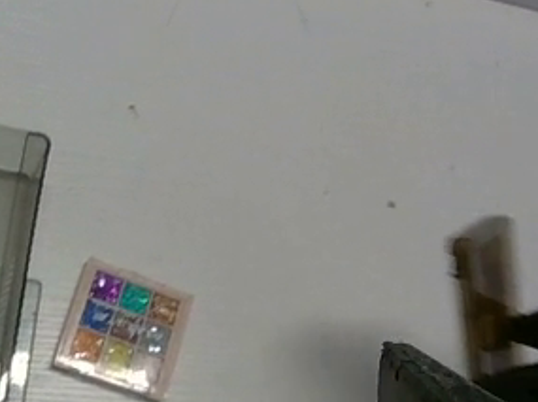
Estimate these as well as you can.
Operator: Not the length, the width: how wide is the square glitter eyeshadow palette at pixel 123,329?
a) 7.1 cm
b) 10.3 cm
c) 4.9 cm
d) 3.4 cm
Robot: a) 7.1 cm
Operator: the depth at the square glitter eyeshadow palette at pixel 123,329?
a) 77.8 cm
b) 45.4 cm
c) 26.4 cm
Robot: b) 45.4 cm
